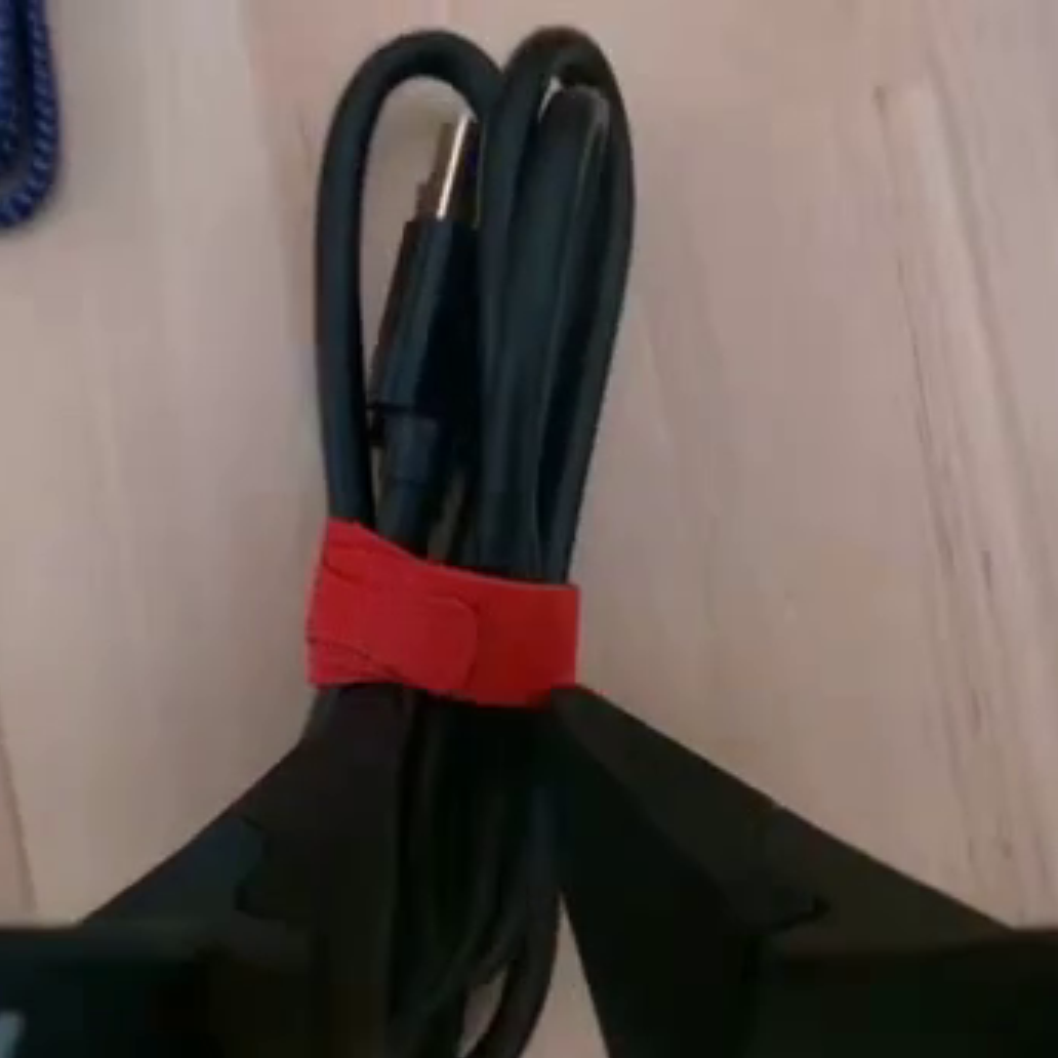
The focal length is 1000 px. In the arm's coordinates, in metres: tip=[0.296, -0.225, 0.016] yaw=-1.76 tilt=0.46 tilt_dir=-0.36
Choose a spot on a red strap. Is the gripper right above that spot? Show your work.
Red strap: pixel (441, 628)
Spot straight below the gripper: (477, 736)
Offset right in the image ~ -0.004 m
Offset up in the image ~ 0.012 m
Image right, in the arm's axes = (cos(yaw), sin(yaw)) = (cos(-1.76), sin(-1.76)) = (-0.188, -0.982)
Image up, in the arm's axes = (-sin(yaw), cos(yaw)) = (0.982, -0.188)
Move = offset right * image right + offset up * image up = -0.004 * (-0.188, -0.982) + 0.012 * (0.982, -0.188) = (0.013, 0.002) m
Goal = tip + move = (0.296, -0.225) + (0.013, 0.002) = (0.309, -0.223) m
Distance to move = sqrt(0.013**2 + 0.002**2) = 0.013 m
Lined up (within 0.02 m)? 0.013 < 0.02, so yes
